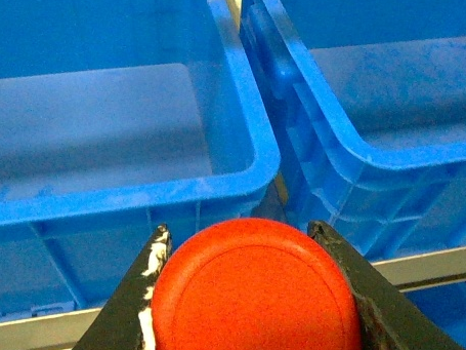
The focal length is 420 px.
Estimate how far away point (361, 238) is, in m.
0.325
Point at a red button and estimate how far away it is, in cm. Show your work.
Location: (253, 303)
Endpoints: (153, 299), (352, 299)
Size in pixels = 352 − 153 = 199 px
Real size ≈ 3.4 cm
Depth = focal length × real size / size in pixels = 420 × 3.4 / 199 = 7.2 cm
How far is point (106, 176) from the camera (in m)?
0.429
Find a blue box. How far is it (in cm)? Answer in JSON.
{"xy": [65, 103], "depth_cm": 48.8}
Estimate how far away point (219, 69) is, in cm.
34.0
